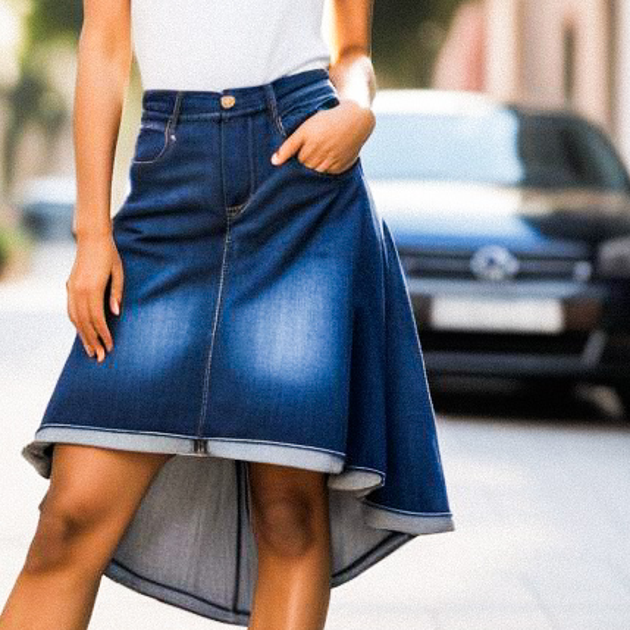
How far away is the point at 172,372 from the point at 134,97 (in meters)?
51.0

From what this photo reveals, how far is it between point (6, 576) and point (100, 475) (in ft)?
11.3

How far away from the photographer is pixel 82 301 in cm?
321

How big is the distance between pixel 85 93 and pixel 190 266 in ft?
0.99

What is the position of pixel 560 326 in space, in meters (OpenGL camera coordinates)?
(1.23, -0.06, -10.91)

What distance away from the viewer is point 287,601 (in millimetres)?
3345

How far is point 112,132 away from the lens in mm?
3245

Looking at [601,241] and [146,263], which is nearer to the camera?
[146,263]

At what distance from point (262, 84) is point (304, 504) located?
2.11 ft

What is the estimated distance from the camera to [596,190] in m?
11.9

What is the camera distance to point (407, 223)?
11166 mm

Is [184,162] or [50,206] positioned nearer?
[184,162]

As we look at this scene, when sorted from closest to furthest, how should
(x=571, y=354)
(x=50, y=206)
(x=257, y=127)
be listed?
(x=257, y=127) → (x=571, y=354) → (x=50, y=206)

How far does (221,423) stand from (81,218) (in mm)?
373

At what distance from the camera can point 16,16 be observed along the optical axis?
1818 inches

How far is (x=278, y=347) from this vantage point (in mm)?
3214

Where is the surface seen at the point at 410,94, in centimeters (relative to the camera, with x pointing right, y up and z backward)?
(57, 132, -1302)

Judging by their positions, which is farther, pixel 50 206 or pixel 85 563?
pixel 50 206

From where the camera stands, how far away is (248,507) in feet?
11.5

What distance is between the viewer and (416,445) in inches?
134

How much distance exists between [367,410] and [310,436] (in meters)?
0.15

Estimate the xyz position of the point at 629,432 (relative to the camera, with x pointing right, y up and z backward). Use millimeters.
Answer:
(1593, -595, -11089)

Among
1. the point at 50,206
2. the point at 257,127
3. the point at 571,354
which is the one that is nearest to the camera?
the point at 257,127
